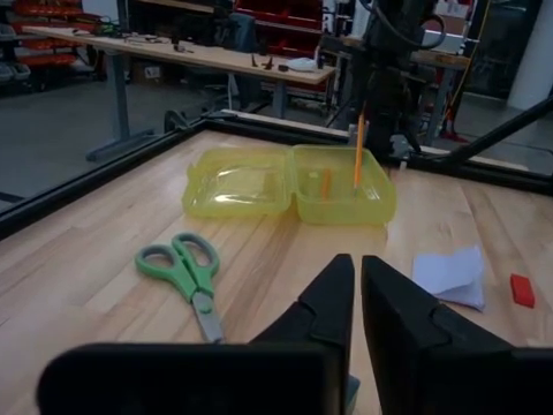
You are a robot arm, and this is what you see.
fingertip advance needed to reach the green-handled scissors - 0.230 m.
the green-handled scissors left or right of hand - Left.
